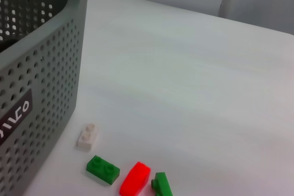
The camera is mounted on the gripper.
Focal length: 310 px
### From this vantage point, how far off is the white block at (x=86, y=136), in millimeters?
350

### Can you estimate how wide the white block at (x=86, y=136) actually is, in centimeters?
1.7

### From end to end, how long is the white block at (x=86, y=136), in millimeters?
32

